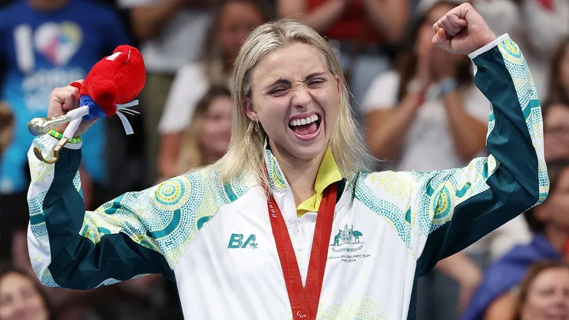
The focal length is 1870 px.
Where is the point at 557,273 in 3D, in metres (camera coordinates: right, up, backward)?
(1.33, -0.55, -9.12)

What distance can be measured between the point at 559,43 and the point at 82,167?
2930 millimetres

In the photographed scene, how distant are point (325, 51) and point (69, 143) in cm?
114

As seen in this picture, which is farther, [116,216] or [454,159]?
[454,159]

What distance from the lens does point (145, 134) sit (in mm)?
11875

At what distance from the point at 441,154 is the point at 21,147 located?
2.58m

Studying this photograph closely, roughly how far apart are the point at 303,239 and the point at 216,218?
0.94 feet

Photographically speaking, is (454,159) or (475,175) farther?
(454,159)

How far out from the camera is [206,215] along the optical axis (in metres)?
5.82

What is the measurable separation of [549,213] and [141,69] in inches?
180

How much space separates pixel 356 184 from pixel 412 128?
16.2 ft

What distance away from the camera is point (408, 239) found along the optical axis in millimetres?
5699

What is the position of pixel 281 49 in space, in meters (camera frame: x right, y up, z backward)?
(-0.01, 0.35, -5.91)

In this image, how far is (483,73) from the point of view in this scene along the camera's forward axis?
18.0 feet

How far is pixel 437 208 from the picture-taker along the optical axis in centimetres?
572

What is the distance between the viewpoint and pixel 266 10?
1155cm

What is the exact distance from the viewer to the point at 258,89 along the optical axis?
5.96 m

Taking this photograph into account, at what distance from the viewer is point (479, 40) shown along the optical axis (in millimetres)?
5430

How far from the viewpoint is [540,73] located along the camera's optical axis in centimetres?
1159

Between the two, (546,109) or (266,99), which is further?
(546,109)

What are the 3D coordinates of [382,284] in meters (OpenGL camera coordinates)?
(0.29, -0.37, -5.59)
